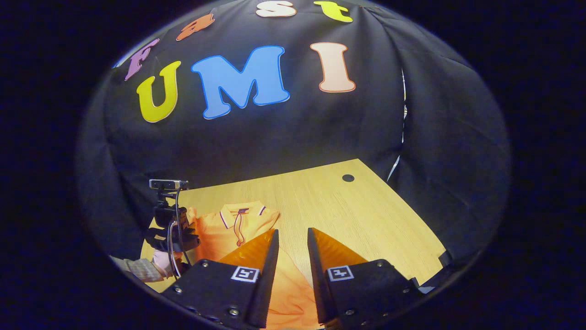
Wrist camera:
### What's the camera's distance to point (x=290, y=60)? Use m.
0.436 m, roughly.

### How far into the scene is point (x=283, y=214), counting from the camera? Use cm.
Approximately 46.9 cm.

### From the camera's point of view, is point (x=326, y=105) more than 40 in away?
no

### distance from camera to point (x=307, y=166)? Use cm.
The depth is 71.9 cm.

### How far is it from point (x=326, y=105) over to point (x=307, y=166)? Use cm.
Roughly 33.9 cm in a straight line.

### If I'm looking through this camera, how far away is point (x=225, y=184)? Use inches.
Close to 26.3 in.

